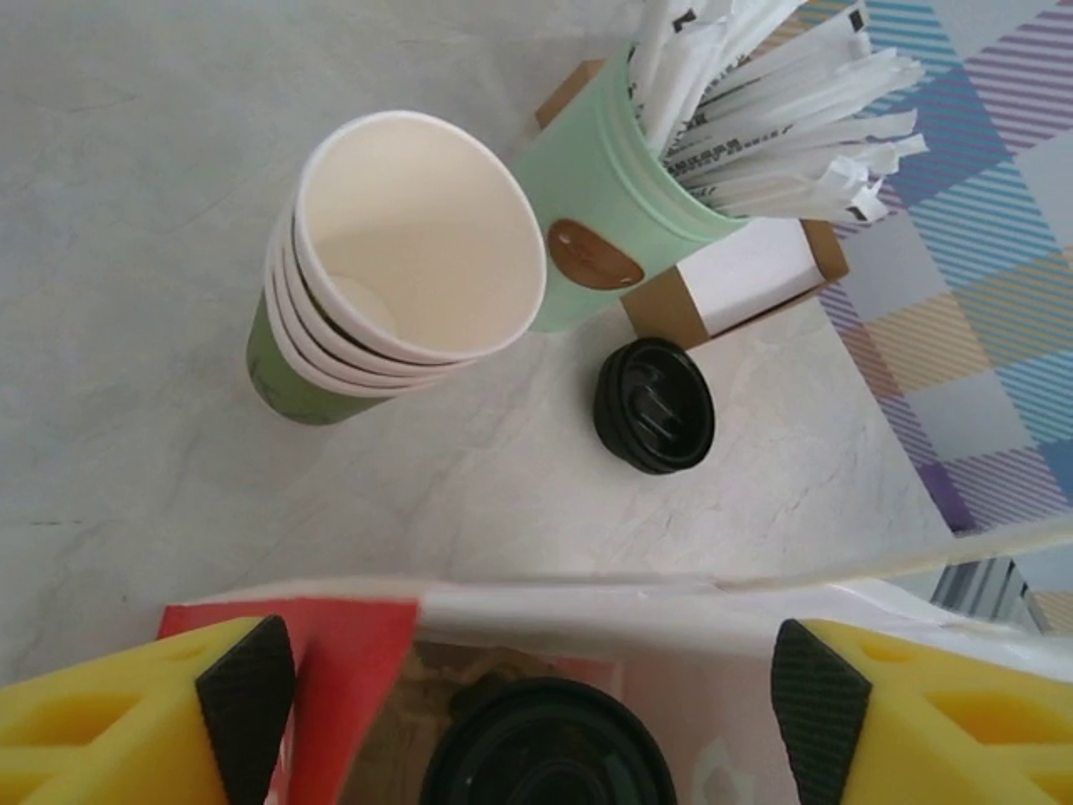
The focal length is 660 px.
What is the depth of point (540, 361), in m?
0.425
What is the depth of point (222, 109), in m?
0.352
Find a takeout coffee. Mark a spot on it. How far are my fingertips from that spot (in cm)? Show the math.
Where the fingertips would meet: pixel (532, 653), depth ≈ 9.3 cm
Takeout coffee: pixel (544, 750), depth ≈ 22.3 cm
Ahead = object depth - fingertip depth = 22.3 - 9.3 = 13.0 cm
Right of the fingertips ≈ 0.5 cm
Down from the fingertips ≈ 8.2 cm
Distance = √(ahead² + right² + down²) = √(13.0² + 0.5² + 8.2²) = 15.4 cm
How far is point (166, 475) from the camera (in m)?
0.295
